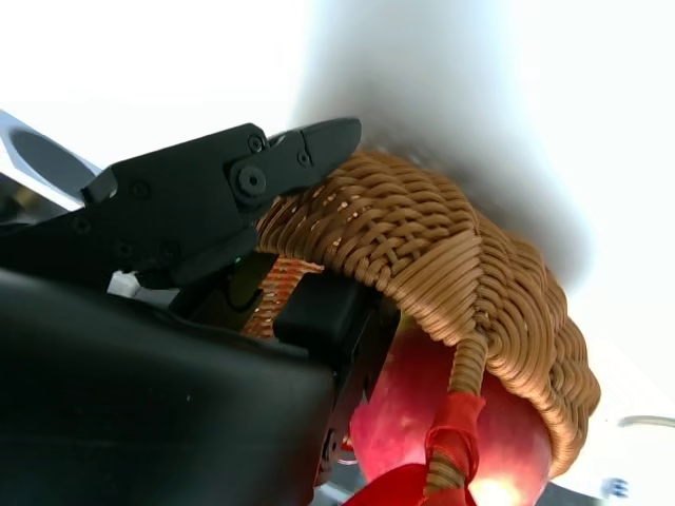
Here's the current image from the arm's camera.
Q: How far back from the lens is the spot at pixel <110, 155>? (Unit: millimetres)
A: It's 288 millimetres away.
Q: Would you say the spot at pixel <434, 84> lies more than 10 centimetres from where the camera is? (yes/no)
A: Yes
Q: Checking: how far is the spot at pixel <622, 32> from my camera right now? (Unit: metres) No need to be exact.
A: Close to 0.12 metres.
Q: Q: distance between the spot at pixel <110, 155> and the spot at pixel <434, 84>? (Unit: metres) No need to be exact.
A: About 0.24 metres apart.
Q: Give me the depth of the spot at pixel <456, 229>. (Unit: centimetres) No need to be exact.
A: Roughly 12 centimetres from the viewpoint.
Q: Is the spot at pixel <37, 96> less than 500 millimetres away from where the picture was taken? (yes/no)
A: Yes
